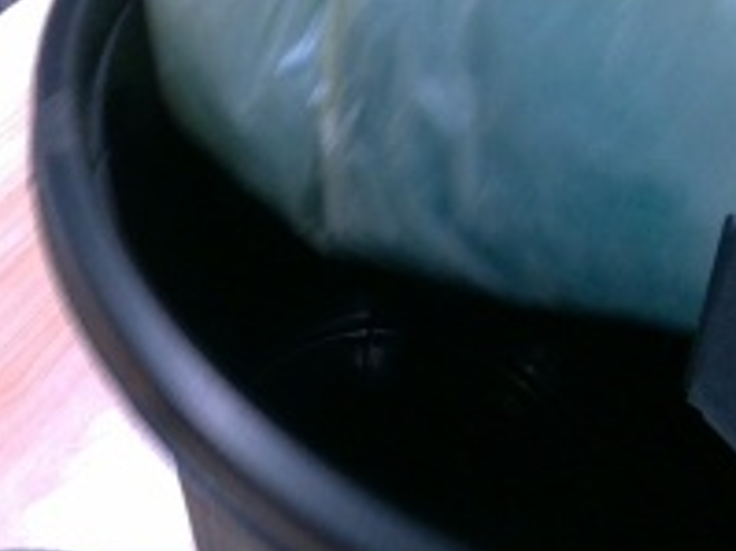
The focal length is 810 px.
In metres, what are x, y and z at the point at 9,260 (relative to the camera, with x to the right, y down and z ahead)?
(-0.207, -0.008, 0.439)

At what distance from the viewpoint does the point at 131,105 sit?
0.190 metres

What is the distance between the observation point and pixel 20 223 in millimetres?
455

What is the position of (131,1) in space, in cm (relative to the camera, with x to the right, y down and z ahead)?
(-5.7, -6.6, 18.5)

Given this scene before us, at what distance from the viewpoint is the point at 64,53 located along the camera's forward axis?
15.4 cm

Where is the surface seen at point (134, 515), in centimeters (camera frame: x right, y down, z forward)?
(-11.0, 11.3, 36.7)

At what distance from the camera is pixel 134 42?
188 millimetres

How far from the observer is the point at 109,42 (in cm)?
17.4

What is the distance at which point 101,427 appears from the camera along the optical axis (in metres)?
0.390

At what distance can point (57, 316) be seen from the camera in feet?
1.390

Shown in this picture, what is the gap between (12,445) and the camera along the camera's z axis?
37.7 cm

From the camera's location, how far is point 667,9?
0.543ft
